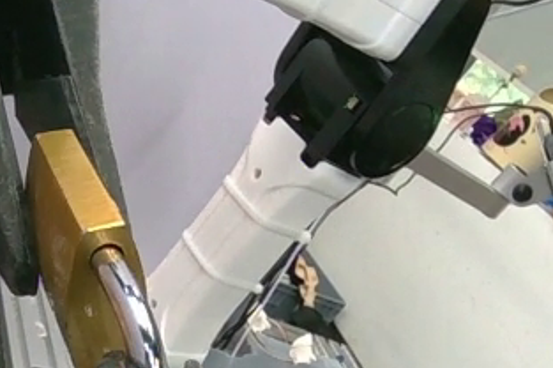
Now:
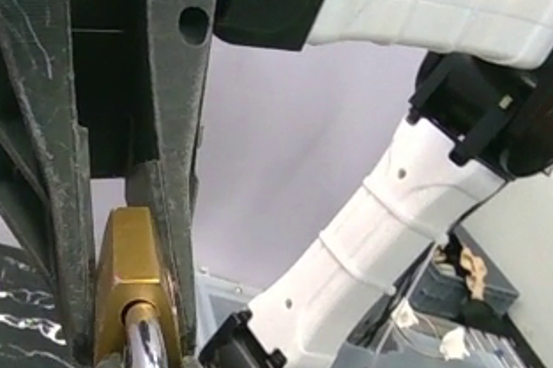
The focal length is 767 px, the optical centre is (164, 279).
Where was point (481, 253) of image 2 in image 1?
[313, 263]
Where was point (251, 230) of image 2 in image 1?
hidden
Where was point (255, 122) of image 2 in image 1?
[131, 121]
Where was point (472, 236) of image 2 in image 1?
[305, 247]
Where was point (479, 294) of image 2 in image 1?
[311, 302]
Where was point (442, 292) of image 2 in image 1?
[277, 299]
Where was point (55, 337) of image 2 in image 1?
out of view
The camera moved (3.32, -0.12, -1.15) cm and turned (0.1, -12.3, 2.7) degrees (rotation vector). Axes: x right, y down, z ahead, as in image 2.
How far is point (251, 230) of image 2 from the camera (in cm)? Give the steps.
In image 1: hidden, so can't triangulate
Estimated depth ~ 87.8 cm
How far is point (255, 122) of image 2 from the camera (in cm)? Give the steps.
In image 1: (131, 121)
Lens distortion: small
Without the rotation = (131, 121) rotated by (-0.1, 12.3, -2.7) degrees = (289, 118)
Disparity in x = 289 - 255 = 34 px
Pixels from centre = 289 - 164 = 125 px
Depth = (focal length * move right - pixels from centre * move ahead) / disparity = (767 * 3.32 - 125 * (-1.15)) / 34 = (2546.44 - (-143.75)) / 34 = 2690.19 / 34 = 79.1 cm
